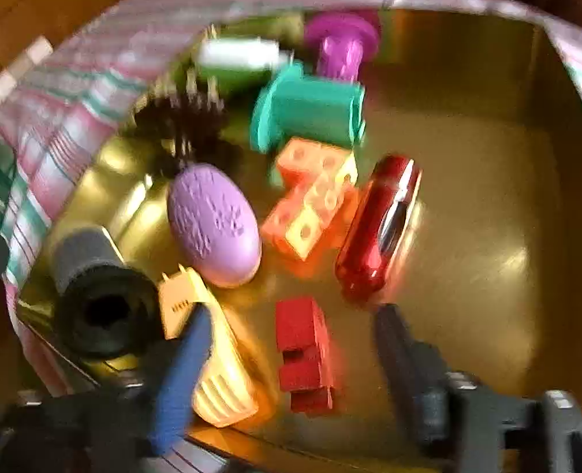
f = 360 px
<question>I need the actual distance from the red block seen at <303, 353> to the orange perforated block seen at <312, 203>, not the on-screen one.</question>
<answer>71 millimeters</answer>
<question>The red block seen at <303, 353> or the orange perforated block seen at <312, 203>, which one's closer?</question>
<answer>the red block</answer>
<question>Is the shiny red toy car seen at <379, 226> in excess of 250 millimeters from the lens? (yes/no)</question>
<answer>no</answer>
